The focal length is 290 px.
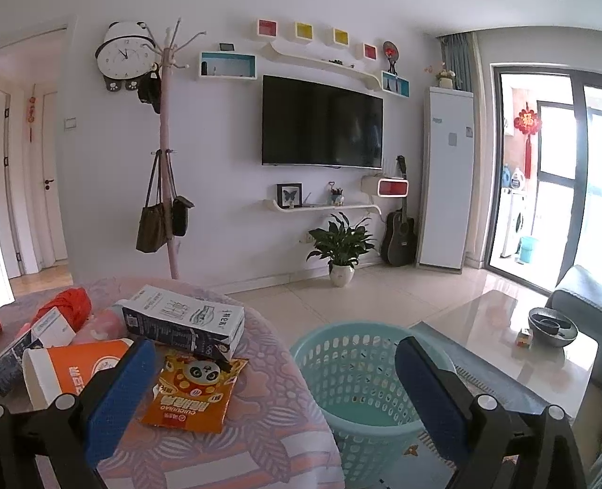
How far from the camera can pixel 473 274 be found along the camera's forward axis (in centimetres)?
249.2

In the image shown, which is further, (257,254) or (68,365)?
(257,254)

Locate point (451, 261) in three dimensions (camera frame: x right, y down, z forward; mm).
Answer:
(1460, 143, 2538)

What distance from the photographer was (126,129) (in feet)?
4.596

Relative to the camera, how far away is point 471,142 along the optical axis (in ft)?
7.190

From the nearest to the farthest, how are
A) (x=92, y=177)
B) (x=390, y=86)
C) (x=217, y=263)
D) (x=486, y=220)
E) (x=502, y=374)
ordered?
(x=502, y=374)
(x=92, y=177)
(x=217, y=263)
(x=390, y=86)
(x=486, y=220)

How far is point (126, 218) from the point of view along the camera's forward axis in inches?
60.54

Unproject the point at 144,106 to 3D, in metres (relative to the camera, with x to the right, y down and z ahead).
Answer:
(-0.913, -0.847, 1.414)

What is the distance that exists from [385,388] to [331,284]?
5.612 ft

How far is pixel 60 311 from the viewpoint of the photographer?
252 millimetres

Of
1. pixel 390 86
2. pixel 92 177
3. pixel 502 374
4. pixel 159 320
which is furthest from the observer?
pixel 390 86

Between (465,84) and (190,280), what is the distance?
3.109 m

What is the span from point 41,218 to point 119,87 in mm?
2037

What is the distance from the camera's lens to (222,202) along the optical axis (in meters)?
1.837

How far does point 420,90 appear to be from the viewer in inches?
96.42

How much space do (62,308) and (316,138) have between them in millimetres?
1971

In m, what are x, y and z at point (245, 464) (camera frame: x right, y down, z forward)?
(-0.039, 0.165, 0.169)

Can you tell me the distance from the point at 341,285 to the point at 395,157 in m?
1.277

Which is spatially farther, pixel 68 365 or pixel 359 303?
pixel 359 303

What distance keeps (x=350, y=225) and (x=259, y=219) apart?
2.537ft

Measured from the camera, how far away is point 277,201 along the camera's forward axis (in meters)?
2.020

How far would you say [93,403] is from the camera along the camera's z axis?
0.055 m
